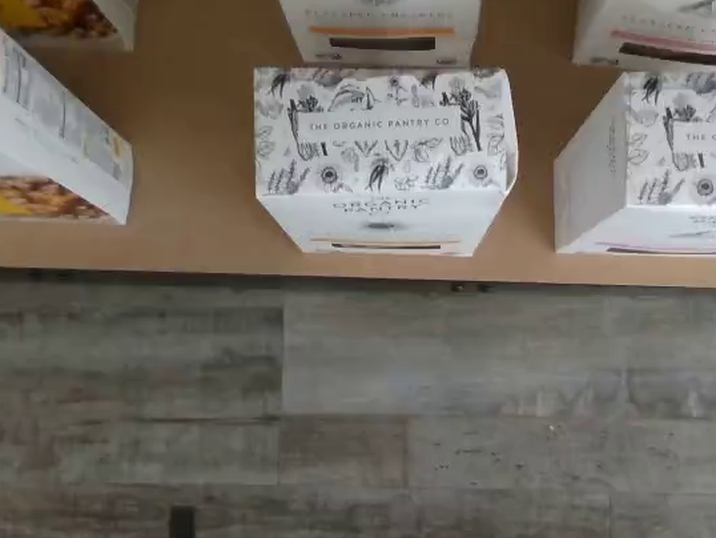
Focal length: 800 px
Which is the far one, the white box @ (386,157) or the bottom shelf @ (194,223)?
bottom shelf
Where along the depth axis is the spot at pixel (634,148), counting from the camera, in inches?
14.7
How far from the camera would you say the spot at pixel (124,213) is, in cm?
56.3
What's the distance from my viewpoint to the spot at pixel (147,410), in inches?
24.5
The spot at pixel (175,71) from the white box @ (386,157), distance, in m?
0.267
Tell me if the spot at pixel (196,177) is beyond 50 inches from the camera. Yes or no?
no
